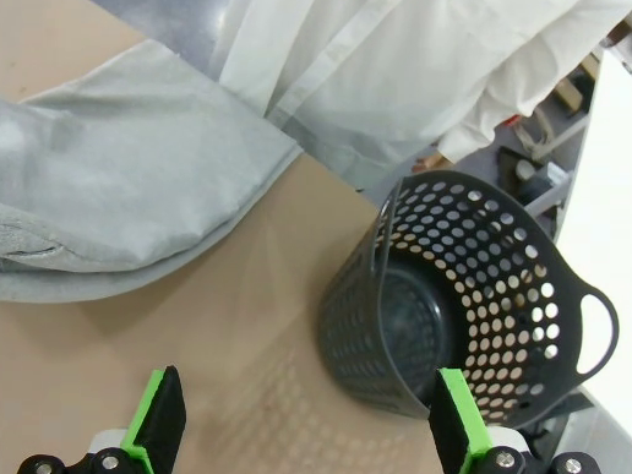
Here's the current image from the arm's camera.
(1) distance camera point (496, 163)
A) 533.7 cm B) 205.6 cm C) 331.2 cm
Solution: B
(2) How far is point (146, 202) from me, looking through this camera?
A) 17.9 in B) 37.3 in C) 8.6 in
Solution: A
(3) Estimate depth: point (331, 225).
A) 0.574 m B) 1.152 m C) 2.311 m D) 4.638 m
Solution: A
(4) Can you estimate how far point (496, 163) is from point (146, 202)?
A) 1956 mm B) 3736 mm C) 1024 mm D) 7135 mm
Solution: A
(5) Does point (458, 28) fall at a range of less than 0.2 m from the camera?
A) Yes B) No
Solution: B
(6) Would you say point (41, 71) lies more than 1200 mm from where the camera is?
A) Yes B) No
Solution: B
